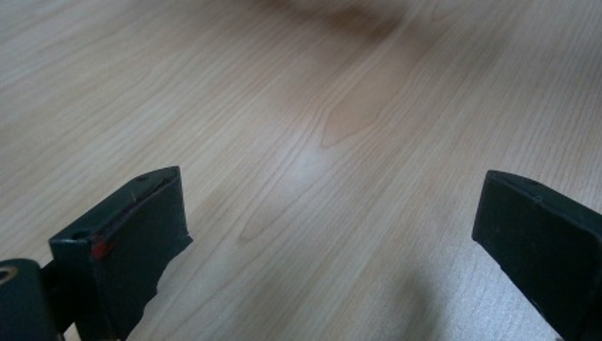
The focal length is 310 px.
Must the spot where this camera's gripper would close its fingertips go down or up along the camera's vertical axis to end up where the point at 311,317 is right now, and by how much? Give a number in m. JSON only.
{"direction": "down", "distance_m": 0.046}

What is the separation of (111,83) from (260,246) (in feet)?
0.51

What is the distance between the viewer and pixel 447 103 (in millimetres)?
164

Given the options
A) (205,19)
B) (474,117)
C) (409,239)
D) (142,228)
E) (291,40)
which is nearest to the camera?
(142,228)

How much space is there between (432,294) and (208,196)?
10.3cm

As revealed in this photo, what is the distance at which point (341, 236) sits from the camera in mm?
128

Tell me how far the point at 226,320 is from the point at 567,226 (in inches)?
4.20

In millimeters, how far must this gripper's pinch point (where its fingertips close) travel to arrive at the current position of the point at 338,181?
30

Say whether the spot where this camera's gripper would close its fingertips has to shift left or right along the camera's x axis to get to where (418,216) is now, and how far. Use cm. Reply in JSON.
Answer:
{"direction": "right", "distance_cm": 4.0}

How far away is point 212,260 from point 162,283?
0.02 metres

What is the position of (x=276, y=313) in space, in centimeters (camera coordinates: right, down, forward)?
(-0.9, 5.3, 11.4)

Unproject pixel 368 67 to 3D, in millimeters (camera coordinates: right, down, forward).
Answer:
(40, -62, 185)

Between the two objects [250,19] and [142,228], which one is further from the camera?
[250,19]

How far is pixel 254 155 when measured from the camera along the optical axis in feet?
0.51

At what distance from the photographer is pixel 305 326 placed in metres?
0.11

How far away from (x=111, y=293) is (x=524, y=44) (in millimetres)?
234

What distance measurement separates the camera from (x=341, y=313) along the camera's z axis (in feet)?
0.37

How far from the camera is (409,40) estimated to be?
196 mm

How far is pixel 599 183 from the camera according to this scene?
0.430 feet

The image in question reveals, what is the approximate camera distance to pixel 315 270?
0.398ft

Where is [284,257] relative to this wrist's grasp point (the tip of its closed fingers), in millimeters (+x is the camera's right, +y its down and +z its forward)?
(-16, 28, 12)

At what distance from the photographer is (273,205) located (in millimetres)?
139

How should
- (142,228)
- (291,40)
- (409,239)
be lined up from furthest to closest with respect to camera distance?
(291,40), (409,239), (142,228)

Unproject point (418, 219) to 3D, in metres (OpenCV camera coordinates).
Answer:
(0.049, 0.020, 0.129)

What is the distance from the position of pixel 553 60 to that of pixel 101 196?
0.25 meters

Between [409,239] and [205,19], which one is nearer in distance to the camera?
[409,239]

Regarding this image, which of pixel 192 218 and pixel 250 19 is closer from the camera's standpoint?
pixel 192 218
